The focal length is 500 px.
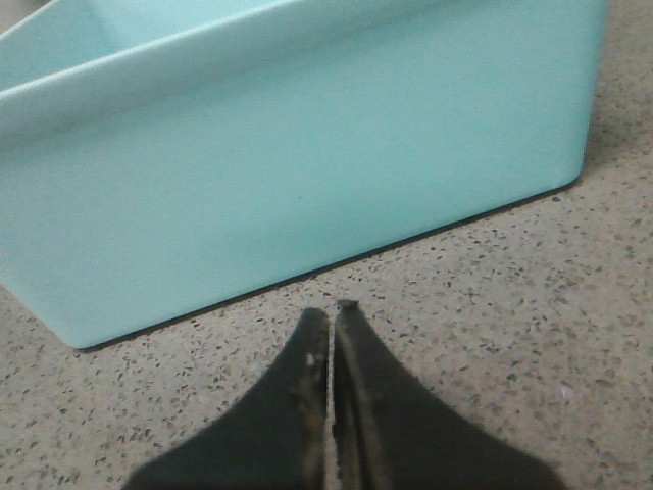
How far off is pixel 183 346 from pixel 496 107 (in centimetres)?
14.2

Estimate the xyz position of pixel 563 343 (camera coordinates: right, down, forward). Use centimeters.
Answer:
(7.2, 3.6, 15.5)

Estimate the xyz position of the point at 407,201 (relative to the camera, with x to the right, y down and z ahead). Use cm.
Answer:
(3.0, -0.9, 18.7)

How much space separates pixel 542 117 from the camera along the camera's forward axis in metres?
0.177

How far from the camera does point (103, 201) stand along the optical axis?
0.521 feet

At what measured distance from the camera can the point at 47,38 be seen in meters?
0.288

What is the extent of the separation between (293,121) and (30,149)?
0.075m

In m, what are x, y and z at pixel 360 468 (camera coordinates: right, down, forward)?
(0.005, 0.033, 0.070)

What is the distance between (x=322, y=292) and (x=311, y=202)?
0.039 meters

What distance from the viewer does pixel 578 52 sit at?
0.164 m

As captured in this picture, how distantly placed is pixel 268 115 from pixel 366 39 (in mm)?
36

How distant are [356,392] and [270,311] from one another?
12.0cm

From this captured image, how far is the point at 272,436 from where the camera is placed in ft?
0.200

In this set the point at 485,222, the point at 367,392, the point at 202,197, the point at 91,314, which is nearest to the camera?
the point at 367,392

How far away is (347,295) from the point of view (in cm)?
19.2

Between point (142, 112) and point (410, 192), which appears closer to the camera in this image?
point (142, 112)

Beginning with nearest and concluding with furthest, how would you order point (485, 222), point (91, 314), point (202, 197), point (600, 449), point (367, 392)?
point (367, 392) < point (600, 449) < point (202, 197) < point (91, 314) < point (485, 222)

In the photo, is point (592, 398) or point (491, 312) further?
point (491, 312)

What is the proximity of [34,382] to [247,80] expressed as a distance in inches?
5.64

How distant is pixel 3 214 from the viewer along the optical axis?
15.4cm

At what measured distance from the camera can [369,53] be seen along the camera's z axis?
0.484ft

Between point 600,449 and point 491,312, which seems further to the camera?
point 491,312

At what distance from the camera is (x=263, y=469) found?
0.171ft
